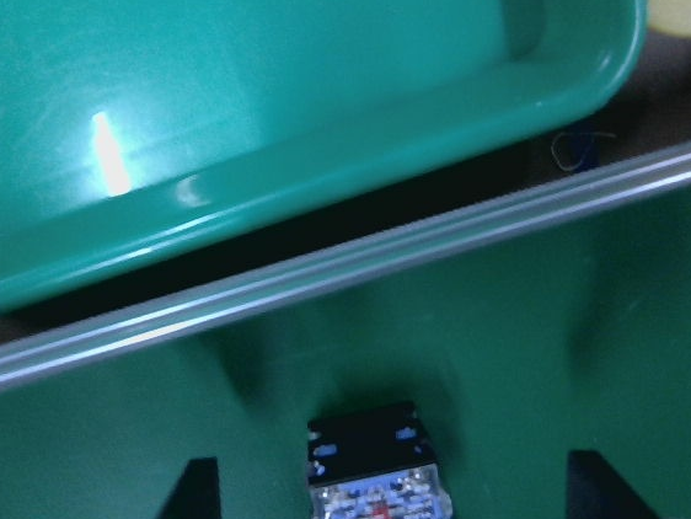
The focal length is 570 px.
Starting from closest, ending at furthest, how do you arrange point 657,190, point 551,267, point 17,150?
point 657,190, point 551,267, point 17,150

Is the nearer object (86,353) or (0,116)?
(86,353)

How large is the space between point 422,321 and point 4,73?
15.6 cm

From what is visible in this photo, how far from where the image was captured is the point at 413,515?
0.586 feet

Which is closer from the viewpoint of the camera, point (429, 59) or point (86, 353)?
point (86, 353)

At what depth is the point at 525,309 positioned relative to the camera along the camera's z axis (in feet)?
0.582

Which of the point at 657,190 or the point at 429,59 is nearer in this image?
the point at 657,190

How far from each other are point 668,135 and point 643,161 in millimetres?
65

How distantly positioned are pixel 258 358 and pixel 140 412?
41 millimetres

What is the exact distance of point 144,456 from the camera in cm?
18.6

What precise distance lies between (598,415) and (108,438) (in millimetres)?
160

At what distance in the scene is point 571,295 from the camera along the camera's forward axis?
6.93 inches

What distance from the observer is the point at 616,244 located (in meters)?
0.172

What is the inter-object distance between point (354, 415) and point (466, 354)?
0.042 metres

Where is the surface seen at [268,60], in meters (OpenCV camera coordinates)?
(-0.025, -0.066, 0.189)

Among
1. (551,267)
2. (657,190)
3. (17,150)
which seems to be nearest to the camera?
(657,190)

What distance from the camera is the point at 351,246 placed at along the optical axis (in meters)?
0.169

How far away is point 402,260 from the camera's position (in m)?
0.150

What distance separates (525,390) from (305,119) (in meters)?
0.116

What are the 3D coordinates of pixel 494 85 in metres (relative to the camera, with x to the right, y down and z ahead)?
(0.049, -0.057, 0.188)

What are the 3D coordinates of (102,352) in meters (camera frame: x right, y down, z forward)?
(-0.064, 0.025, 0.151)

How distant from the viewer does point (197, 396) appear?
181 millimetres

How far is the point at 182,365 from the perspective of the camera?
0.177 meters
